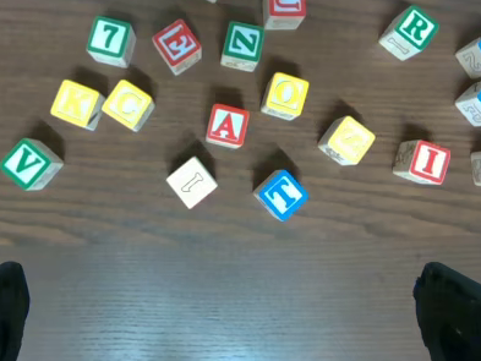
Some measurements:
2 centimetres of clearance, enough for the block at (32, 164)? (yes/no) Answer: no
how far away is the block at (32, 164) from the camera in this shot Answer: about 30.5 centimetres
